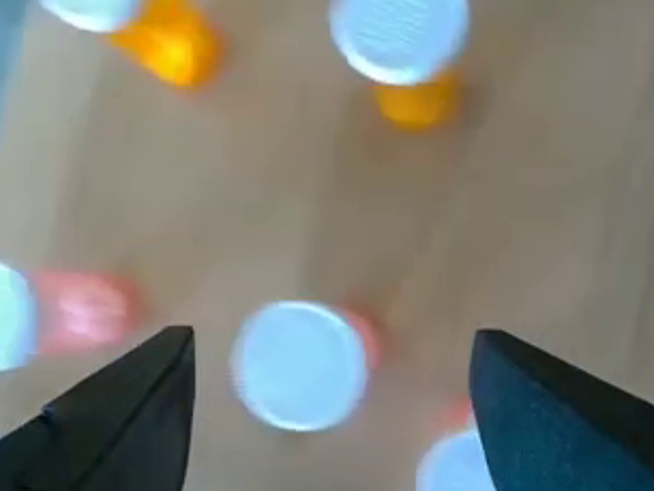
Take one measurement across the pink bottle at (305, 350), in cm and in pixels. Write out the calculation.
Physical size ≈ 2.7 cm
Opposite edges: (305, 301), (305, 432)
Size in pixels = 432 - 301 = 131 px
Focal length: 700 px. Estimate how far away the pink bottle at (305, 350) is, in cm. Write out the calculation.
Depth = focal length · physical size / size in pixels = 700 · 2.7 / 131 = 14.4 cm
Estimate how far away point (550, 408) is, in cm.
8.1
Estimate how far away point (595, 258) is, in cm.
18.7
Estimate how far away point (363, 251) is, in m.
0.202
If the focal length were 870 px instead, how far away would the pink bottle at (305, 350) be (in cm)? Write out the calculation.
Depth = focal length · physical size / size in pixels = 870 · 2.7 / 131 = 17.9 cm
